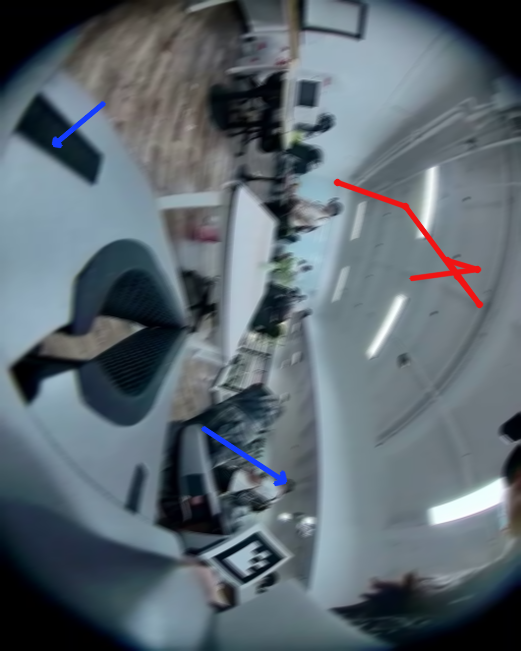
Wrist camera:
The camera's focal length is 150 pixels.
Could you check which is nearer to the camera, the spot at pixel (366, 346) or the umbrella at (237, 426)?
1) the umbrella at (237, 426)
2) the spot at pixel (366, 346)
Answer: 1
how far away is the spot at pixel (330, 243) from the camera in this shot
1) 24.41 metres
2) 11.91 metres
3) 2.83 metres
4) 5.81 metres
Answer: 4
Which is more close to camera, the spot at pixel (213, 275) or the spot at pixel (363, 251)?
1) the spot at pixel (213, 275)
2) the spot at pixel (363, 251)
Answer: 1
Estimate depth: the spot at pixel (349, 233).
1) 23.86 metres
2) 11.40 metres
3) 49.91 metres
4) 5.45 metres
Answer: 4
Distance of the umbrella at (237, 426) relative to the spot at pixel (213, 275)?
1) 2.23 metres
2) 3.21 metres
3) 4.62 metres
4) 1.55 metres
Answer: 1
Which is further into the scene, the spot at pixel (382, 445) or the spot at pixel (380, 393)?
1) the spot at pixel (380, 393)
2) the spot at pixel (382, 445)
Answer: 1
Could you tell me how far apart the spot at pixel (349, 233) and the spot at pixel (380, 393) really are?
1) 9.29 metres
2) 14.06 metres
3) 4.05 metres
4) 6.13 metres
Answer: 4
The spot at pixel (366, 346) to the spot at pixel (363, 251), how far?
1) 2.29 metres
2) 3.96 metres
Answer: 2
